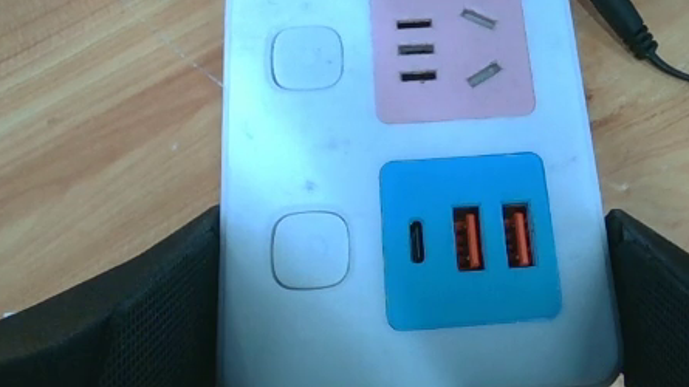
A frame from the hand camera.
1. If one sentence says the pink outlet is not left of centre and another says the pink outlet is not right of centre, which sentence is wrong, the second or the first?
the second
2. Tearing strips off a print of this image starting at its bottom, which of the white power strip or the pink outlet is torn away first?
the white power strip
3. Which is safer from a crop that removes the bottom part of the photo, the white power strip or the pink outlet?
the pink outlet
